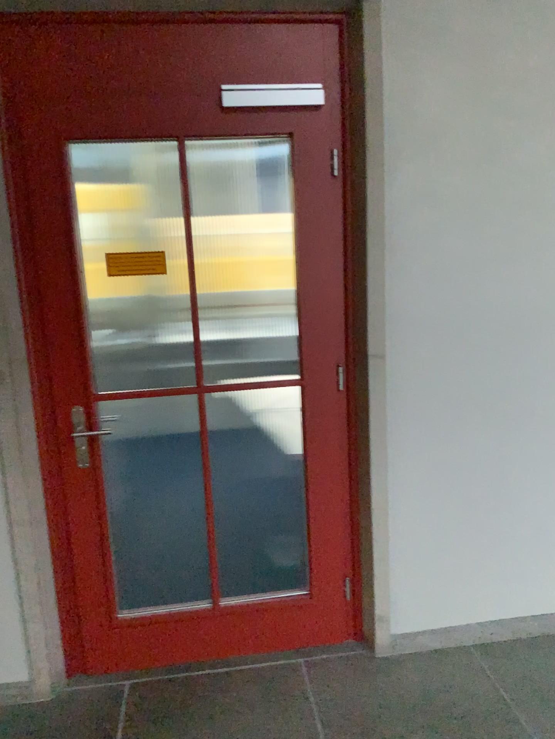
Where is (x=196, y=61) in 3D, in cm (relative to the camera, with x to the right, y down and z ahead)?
(-27, -101, 206)

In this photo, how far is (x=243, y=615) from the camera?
7.94ft

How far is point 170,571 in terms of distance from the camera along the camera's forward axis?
2371mm

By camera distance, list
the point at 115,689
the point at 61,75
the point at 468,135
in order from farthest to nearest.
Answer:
the point at 115,689 → the point at 468,135 → the point at 61,75

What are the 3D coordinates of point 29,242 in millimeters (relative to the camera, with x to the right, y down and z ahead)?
(-833, -401, 2068)

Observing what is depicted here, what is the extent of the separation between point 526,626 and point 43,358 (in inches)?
85.1

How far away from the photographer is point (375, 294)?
2174mm

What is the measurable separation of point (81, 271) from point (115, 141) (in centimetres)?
45

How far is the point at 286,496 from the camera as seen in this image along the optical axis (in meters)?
2.34

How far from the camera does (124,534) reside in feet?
7.60

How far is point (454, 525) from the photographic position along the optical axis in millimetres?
2418

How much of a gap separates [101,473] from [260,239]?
40.4 inches

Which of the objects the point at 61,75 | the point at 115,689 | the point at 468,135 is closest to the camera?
the point at 61,75

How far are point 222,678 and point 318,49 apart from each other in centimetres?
232

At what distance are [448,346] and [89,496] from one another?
1434 mm

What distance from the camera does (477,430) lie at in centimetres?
236

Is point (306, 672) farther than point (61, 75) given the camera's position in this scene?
Yes

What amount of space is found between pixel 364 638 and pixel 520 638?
631 mm

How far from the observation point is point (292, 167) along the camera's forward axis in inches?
84.6

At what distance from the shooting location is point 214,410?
2.26 metres

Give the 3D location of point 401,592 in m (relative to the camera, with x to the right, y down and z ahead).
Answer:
(0.50, 0.92, 2.44)

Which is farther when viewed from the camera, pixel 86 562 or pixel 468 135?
pixel 86 562
